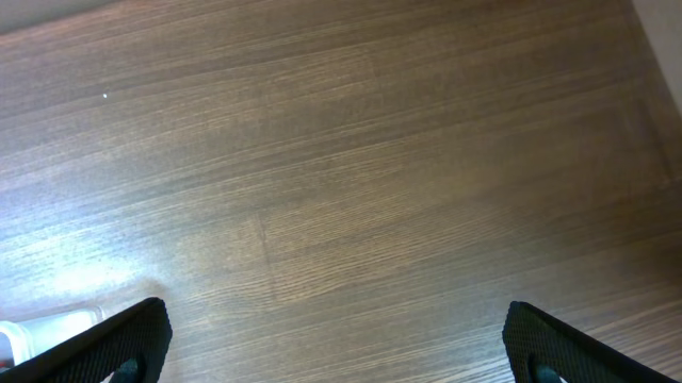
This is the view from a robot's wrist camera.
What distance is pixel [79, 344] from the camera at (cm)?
About 6.5 centimeters from the camera.
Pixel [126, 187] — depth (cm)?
Roughly 37.6 centimeters.
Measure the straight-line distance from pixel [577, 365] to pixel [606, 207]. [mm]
Around 400 millimeters.
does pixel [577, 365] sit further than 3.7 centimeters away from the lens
Yes
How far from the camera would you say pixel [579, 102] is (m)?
0.392 meters, roughly.
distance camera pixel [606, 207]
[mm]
The camera is 378 millimeters from pixel [606, 207].
